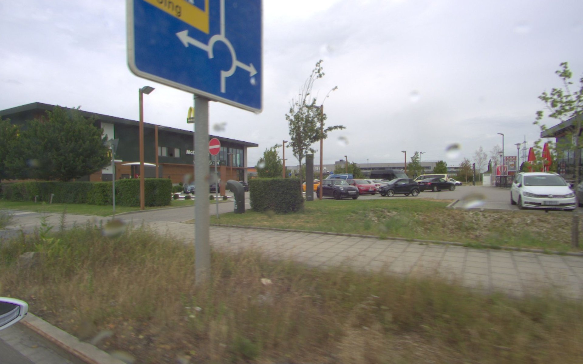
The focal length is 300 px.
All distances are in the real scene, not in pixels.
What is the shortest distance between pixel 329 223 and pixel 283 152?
25304mm

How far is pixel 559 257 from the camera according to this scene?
521 centimetres

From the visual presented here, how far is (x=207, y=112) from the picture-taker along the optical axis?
453 centimetres

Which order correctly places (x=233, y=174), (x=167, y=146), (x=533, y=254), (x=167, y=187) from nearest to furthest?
1. (x=533, y=254)
2. (x=167, y=187)
3. (x=167, y=146)
4. (x=233, y=174)

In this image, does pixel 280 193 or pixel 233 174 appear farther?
pixel 233 174

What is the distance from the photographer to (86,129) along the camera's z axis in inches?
803

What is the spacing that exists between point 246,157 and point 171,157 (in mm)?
20499

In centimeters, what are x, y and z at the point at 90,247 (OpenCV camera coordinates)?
(-392, 112, 578)

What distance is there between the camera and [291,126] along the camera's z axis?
498 inches

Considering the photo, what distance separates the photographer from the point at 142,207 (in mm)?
15110

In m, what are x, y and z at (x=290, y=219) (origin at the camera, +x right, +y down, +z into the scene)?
(-0.04, 1.10, 10.61)

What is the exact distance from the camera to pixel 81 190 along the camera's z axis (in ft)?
63.7

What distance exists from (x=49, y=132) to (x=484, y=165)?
86.4 meters

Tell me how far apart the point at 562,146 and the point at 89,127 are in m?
24.8

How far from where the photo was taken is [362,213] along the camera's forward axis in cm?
1155

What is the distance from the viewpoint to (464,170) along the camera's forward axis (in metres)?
75.2

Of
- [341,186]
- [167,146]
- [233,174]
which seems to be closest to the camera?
[341,186]

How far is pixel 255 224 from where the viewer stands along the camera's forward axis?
9366 millimetres

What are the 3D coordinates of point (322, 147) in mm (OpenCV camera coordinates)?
(1984, -2543, 19573)

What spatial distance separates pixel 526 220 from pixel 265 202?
413 inches

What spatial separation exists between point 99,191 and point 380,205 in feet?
55.2

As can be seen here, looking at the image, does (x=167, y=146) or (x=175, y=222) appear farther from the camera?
(x=167, y=146)
